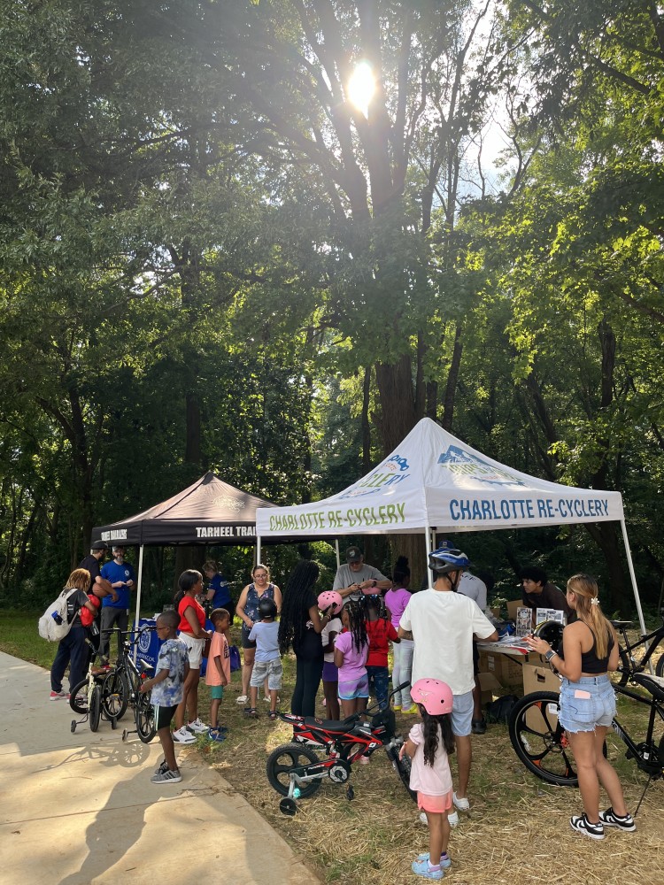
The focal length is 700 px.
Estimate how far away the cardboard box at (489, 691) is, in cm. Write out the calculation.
Edge pixels: (481, 671), (486, 704)
Real size ≈ 37.5 cm
Size in pixels = √((486 − 481)² + (704 − 671)²) = 33 px
Depth = focal length × real size ÷ size in pixels = 700 × 37.5 ÷ 33 = 795.5 cm
